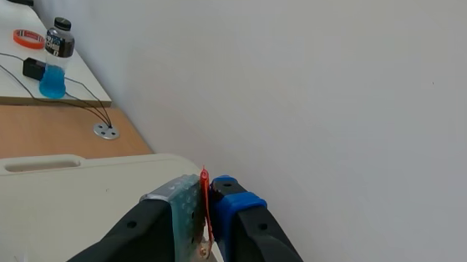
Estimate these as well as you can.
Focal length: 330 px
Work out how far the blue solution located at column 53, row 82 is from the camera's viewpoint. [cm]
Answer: Approximately 92.6 cm.
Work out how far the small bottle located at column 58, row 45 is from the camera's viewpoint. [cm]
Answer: Approximately 84.6 cm.
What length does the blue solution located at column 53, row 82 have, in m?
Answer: Looks like 0.091 m.
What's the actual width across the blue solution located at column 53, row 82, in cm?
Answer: It's about 6.0 cm across.
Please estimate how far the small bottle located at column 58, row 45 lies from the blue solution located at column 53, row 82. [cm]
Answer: Best guess: 12.4 cm.
